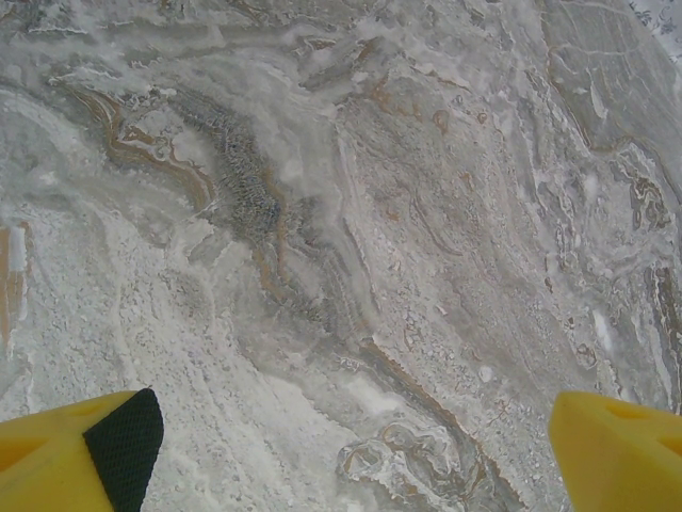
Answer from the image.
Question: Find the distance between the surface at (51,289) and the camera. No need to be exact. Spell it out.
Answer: Nineteen centimetres.

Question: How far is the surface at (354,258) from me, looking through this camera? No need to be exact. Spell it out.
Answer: Twenty-four centimetres.

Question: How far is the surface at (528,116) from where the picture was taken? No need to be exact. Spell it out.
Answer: Thirty centimetres.

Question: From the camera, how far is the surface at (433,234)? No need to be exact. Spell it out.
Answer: Twenty-six centimetres.

